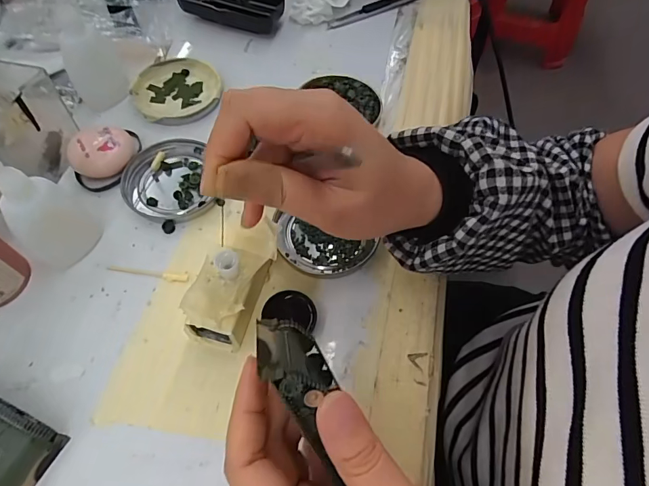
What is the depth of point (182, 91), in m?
0.384
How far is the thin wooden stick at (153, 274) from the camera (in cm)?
29.8
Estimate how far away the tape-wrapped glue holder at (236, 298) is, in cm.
27.4
